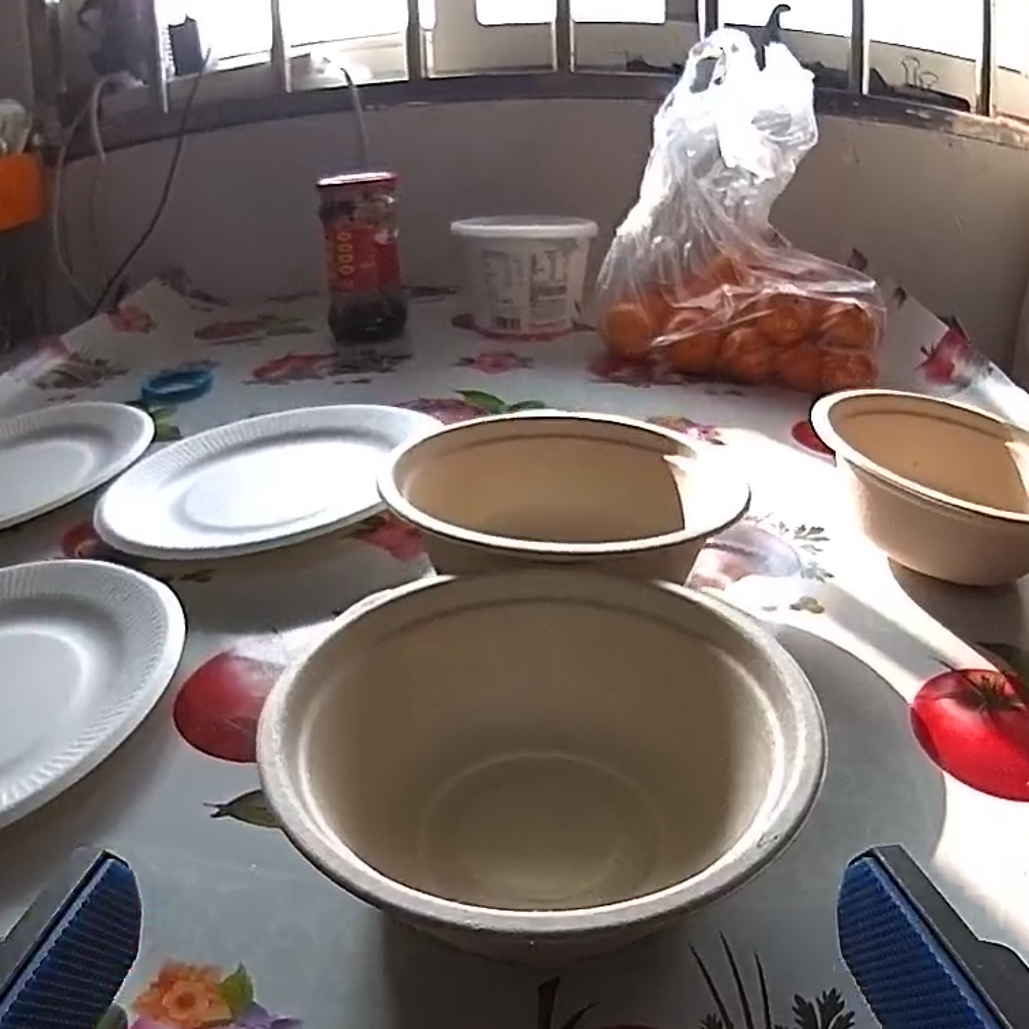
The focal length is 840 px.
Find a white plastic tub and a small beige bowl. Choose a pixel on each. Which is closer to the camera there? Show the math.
White plastic tub: at (526, 268), depth ≈ 59.9 cm
Small beige bowl: at (541, 766), depth ≈ 23.8 cm
Compare the depths: 23.8 < 59.9
Closer: small beige bowl
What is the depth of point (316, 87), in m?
0.69
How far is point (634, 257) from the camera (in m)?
0.54
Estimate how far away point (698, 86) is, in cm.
49.4
